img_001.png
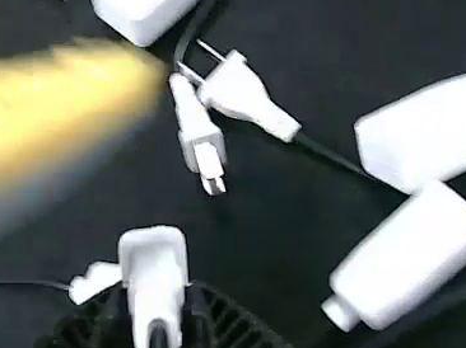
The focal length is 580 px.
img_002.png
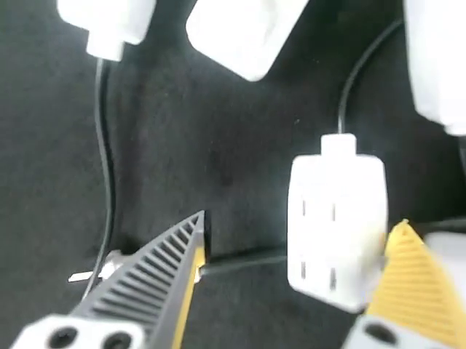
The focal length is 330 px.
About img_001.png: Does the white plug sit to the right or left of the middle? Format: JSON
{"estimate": "right"}
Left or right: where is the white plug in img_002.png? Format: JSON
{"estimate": "right"}
